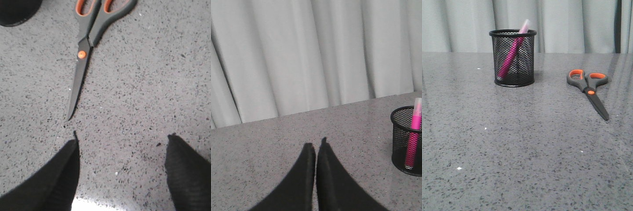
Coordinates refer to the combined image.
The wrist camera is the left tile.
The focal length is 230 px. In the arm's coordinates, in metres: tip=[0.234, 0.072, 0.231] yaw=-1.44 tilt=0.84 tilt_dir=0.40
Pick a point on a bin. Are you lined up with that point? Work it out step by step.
Bin: at (8, 1)
Spot straight below the gripper: (161, 175)
Offset right in the picture ≈ -0.179 m
Offset up in the picture ≈ 0.228 m
Picture right, in the arm's axes = (cos(yaw), sin(yaw)) = (cos(-1.44), sin(-1.44)) = (0.130, -0.991)
Picture up, in the arm's axes = (-sin(yaw), cos(yaw)) = (0.991, 0.130)
Move = offset right × picture right + offset up × picture up = -0.179 × (0.130, -0.991) + 0.228 × (0.991, 0.130) = (0.203, 0.207) m
Goal = tip + move = (0.234, 0.072) + (0.203, 0.207) = (0.437, 0.279) m
Distance to move = √(0.203² + 0.207²) = 0.290 m
Lined up (within 0.02 m)? 0.290 ≥ 0.02, so no
